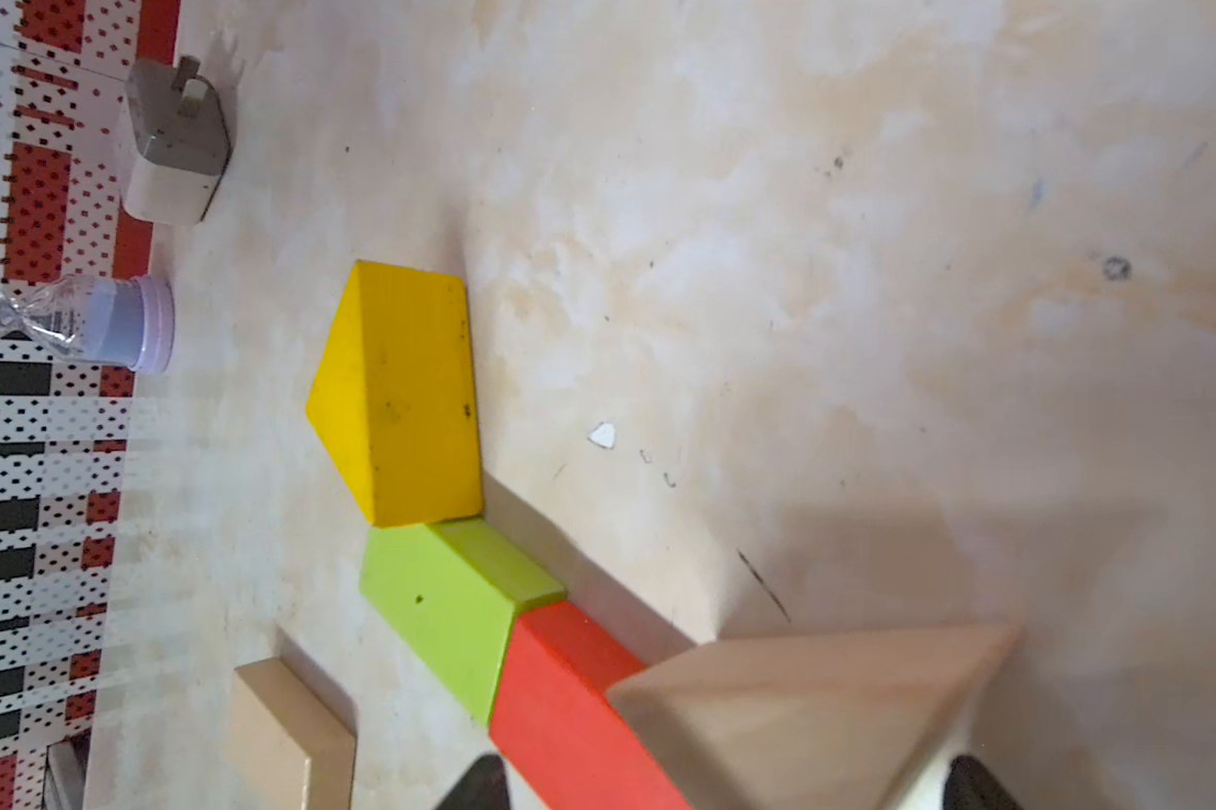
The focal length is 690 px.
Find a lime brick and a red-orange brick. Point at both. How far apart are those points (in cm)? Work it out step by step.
Lime brick: pixel (457, 604), depth: about 15.5 cm
Red-orange brick: pixel (609, 766), depth: about 12.7 cm
Gap in the image plane: about 4.4 cm
Depth gap = 15.5 - 12.7 = 2.8 cm
Distance = sqrt(gap in the image plane^2 + depth gap^2) = sqrt(4.4^2 + 2.8^2) = 5.2 cm
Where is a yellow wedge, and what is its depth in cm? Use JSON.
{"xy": [399, 393], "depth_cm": 16.0}
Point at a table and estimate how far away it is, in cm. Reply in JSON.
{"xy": [1109, 231], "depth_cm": 9.3}
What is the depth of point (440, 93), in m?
0.187
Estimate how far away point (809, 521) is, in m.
0.119
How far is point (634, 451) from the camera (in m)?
0.144
